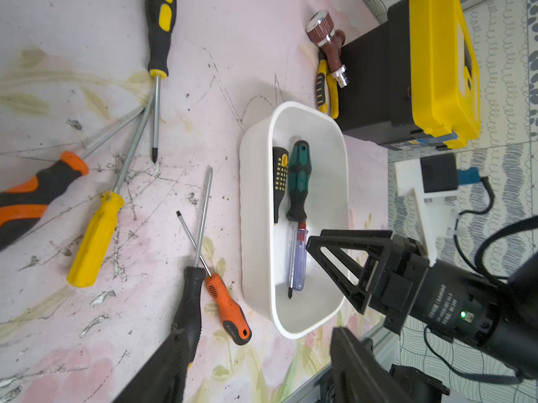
Input: When a scanner sweeps this picture from top to bottom, does it reach the small orange screwdriver at (227,310) later than the yellow-handled screwdriver at (95,239)?
Output: Yes
Input: If your gaze crosses the photo side to side and lands on the small orange screwdriver at (227,310) later than the yellow-handled screwdriver at (95,239), which edge is it heading toward, right or left?
Output: Right
Input: Sorting by position in the frame with the lowest in the image listed first, which of the small orange screwdriver at (227,310) or the chunky orange-and-black screwdriver at (15,209) comes first?
Output: The small orange screwdriver
Input: Were both items moved onto the same ray from the camera without changing their distances, which would be the occluder, the small orange screwdriver at (227,310) or the chunky orange-and-black screwdriver at (15,209)?
Output: The chunky orange-and-black screwdriver
Input: To tow the yellow-handled screwdriver at (95,239) further from the centre of the photo, which side of it should the rope be tied to, right or left?
Output: Left
Input: Would swinging the camera right bring the chunky orange-and-black screwdriver at (15,209) closer to the middle of the image?
Output: No
